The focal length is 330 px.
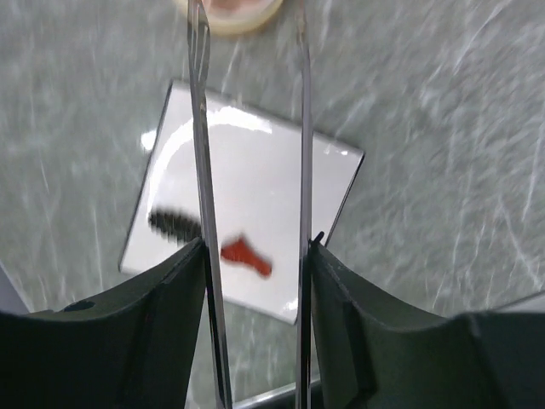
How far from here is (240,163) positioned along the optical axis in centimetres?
36.5

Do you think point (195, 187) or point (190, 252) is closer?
point (190, 252)

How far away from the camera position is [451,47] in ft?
1.175

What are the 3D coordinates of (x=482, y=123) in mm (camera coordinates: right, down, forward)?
(242, -96, 378)

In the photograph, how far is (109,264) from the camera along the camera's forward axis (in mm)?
395

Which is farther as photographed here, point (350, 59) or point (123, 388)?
point (350, 59)

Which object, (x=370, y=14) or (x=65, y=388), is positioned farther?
(x=370, y=14)

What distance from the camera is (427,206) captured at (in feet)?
1.304

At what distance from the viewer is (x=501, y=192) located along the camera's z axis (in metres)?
0.398

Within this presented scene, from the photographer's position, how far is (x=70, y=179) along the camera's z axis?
371 mm

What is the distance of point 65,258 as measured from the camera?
392 mm

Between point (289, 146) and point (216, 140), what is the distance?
0.078 metres

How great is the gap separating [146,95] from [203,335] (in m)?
0.294

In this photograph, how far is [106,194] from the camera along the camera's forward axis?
14.82 inches

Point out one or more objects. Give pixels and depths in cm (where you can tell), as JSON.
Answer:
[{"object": "white plate", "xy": [256, 162], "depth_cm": 36.5}, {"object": "orange-red wedge", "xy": [245, 256], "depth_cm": 37.9}, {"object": "cream tub", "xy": [234, 12]}]

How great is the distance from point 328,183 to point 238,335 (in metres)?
0.224

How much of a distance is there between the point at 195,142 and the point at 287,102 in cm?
10.9

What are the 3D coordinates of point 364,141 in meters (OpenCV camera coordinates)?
(0.106, -0.074, 0.377)
